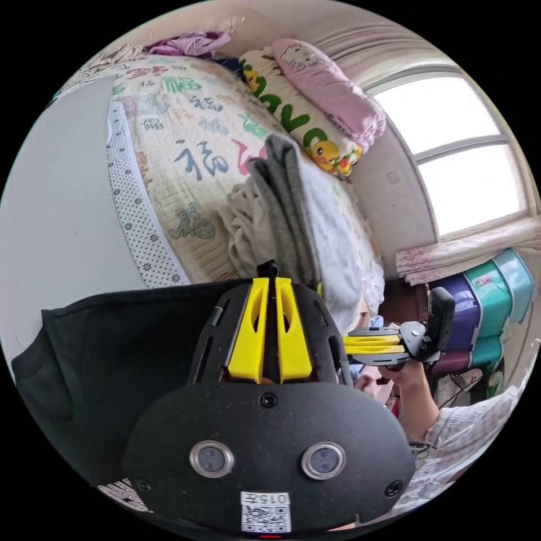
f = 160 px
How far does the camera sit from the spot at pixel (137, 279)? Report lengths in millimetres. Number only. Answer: 145
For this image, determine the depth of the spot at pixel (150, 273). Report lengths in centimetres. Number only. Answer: 15.8
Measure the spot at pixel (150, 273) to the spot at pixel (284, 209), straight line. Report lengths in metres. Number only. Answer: 0.189
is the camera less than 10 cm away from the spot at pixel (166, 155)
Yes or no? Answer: no
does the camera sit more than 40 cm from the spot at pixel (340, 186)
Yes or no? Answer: yes
